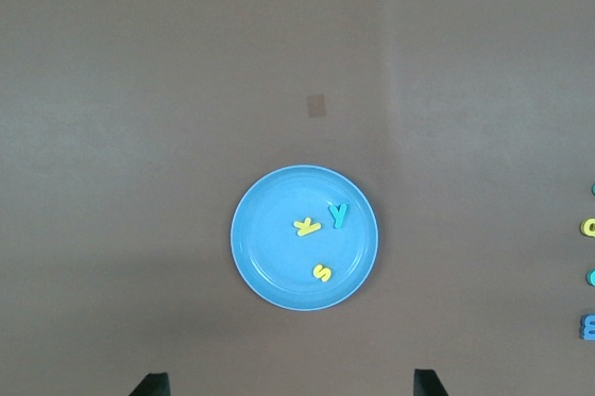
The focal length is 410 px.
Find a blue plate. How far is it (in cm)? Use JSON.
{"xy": [266, 248], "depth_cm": 57.4}
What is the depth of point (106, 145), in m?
0.566
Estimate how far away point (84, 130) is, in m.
0.564
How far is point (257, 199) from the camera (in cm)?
55.9
